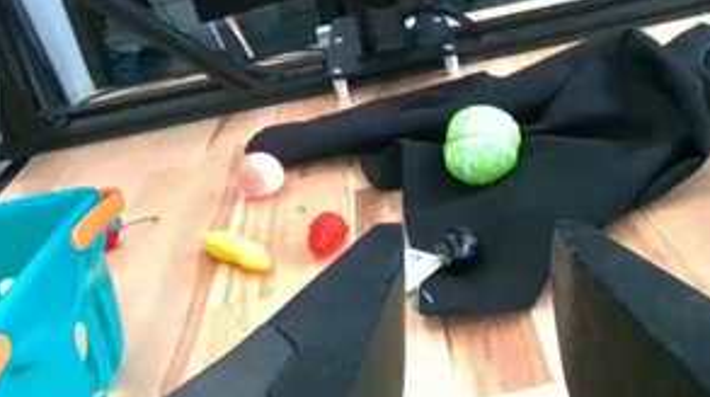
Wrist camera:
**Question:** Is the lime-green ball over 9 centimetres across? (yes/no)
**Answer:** no

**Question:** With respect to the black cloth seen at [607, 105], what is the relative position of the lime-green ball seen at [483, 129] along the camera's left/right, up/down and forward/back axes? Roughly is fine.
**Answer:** 9 centimetres left; 2 centimetres down; 3 centimetres back

